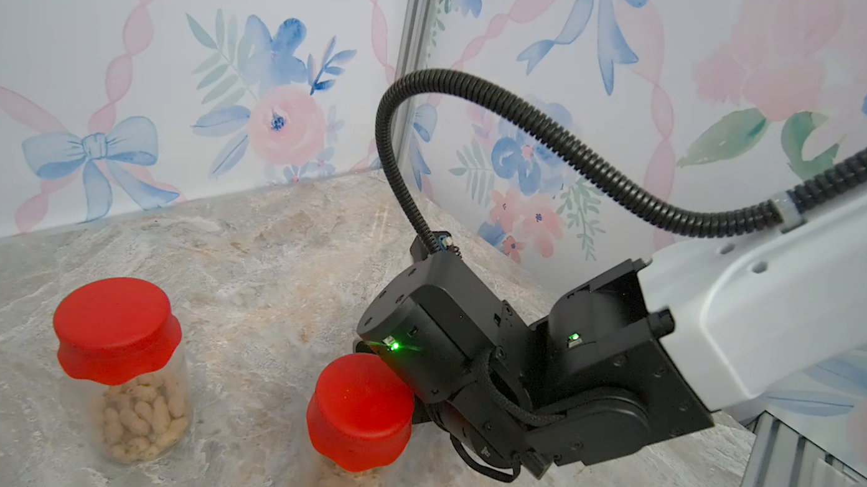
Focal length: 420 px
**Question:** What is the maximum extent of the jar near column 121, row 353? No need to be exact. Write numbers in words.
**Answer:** One hundred thirty-four millimetres.

